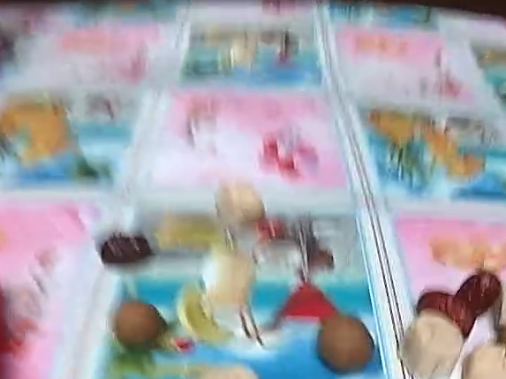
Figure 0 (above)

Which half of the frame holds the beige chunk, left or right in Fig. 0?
Right
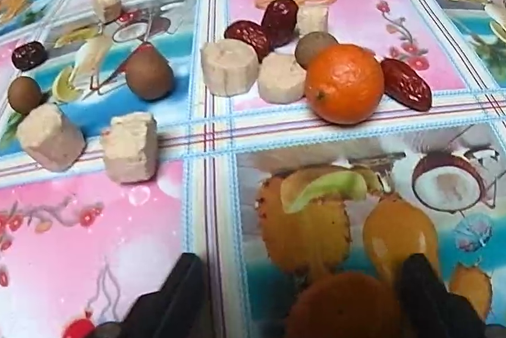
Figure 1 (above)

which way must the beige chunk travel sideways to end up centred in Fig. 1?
Right
